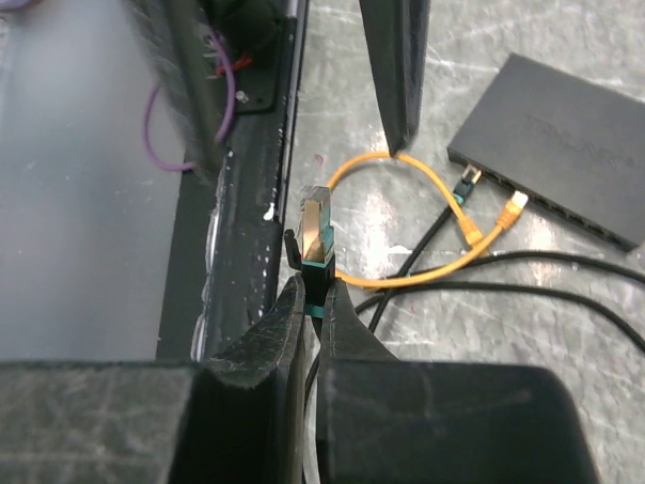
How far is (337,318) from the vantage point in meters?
0.101

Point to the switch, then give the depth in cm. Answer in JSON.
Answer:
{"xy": [567, 147], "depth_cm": 31.7}

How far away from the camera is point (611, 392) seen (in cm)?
29.6

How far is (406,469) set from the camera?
0.029 meters

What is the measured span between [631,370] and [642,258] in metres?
0.083

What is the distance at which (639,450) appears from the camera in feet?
0.931

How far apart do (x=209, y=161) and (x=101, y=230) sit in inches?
18.21

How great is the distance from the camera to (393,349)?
1.167 ft

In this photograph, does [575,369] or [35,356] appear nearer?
[575,369]

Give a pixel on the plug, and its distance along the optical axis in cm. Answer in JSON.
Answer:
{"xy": [315, 238], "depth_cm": 13.1}

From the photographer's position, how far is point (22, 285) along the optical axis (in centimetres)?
52.7

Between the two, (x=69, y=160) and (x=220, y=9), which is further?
(x=69, y=160)

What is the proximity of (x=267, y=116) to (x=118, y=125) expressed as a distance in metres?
0.213

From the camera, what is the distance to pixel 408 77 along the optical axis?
0.096 meters

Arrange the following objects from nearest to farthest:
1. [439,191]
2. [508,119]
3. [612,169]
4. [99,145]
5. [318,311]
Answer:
[318,311], [612,169], [508,119], [439,191], [99,145]

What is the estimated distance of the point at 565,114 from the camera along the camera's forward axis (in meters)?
0.322

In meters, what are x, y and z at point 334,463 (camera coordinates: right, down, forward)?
(0.001, 0.015, 0.029)

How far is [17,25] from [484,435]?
0.863m

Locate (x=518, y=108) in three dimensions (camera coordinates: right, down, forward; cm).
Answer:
(16.0, -10.9, 33.6)
